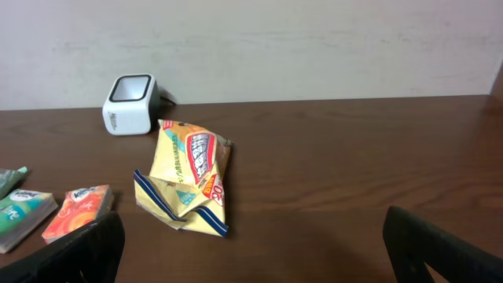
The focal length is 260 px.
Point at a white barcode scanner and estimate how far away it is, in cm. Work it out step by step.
Pixel: (134, 99)
Edge pixels: (103, 106), (160, 103)
Apparent size = sqrt((160 - 103)^2 + (106 - 103)^2) = 57 px
True size: about 10.9 cm
Distance from the camera = focal length * true size / apparent size = 260 * 10.9 / 57 = 49.7 cm
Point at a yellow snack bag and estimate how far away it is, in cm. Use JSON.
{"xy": [178, 193], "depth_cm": 28.3}
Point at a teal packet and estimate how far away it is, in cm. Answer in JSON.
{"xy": [12, 177], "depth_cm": 37.4}
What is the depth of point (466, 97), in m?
0.582
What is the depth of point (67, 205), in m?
0.305
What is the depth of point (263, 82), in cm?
59.3
